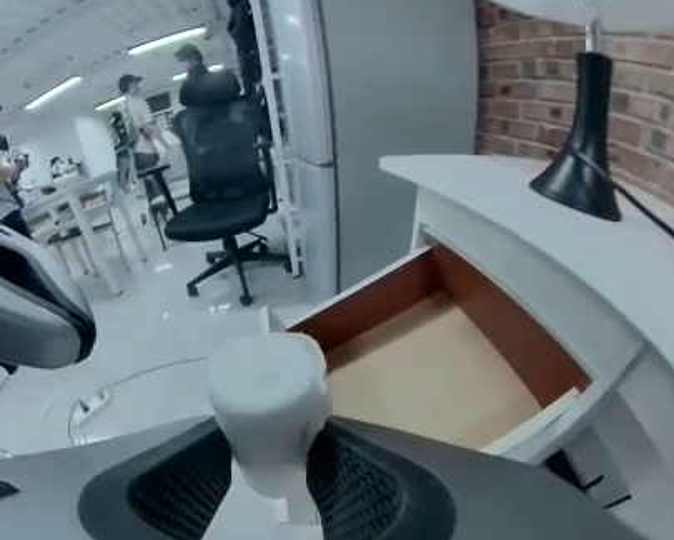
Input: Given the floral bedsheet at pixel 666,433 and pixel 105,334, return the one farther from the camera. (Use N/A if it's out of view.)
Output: N/A
